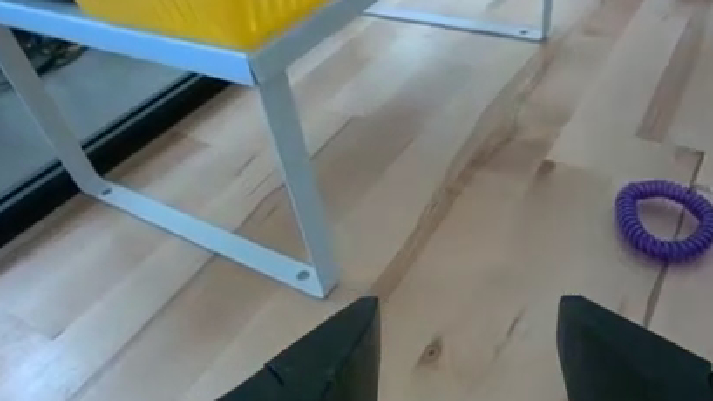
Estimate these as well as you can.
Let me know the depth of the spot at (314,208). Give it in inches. 10.3
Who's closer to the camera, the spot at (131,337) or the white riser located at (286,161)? white riser located at (286,161)
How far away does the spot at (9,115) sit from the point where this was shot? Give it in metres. 2.289
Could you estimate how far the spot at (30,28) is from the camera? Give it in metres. 0.283
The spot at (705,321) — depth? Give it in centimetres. 23.8
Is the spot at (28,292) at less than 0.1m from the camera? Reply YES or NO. NO
